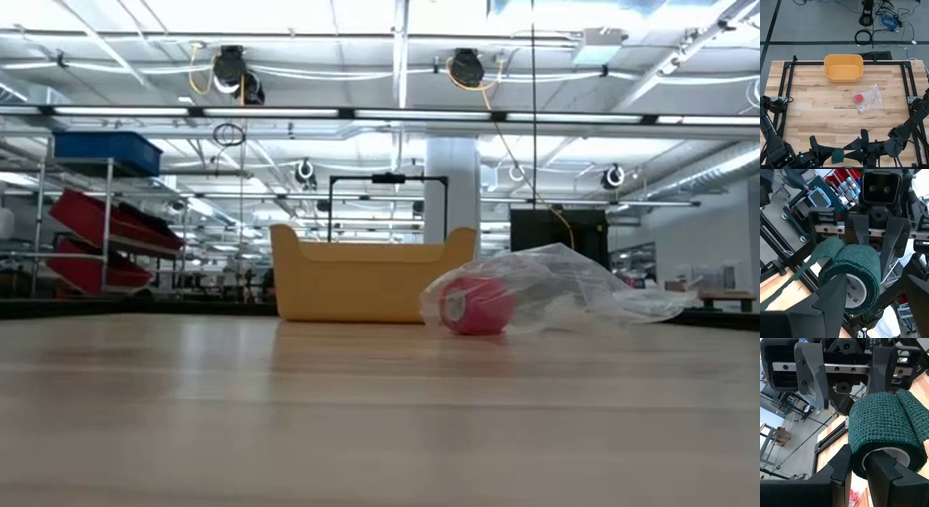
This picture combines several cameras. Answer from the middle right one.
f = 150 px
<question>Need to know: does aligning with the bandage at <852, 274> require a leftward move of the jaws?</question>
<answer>yes</answer>
